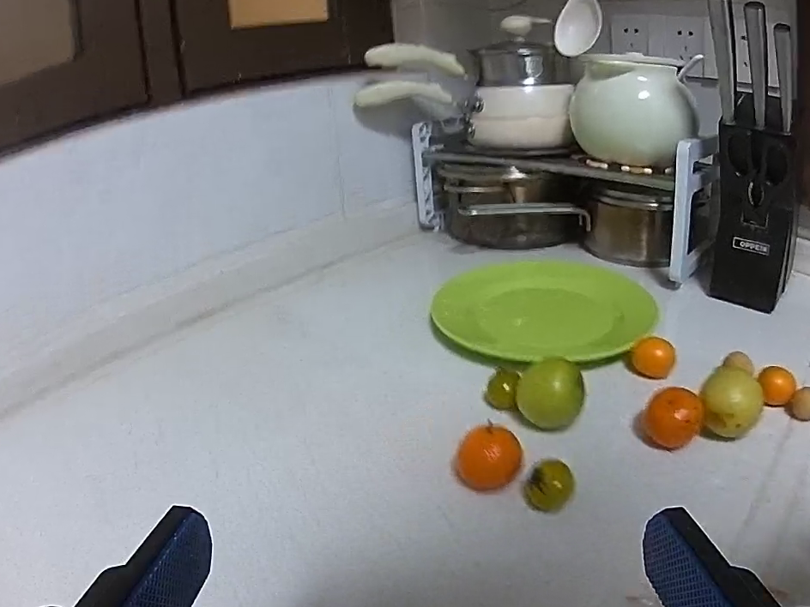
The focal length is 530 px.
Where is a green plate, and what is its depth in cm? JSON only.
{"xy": [507, 310], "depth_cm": 52.9}
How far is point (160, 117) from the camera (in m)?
0.49
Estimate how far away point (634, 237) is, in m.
0.60
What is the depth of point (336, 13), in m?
0.66
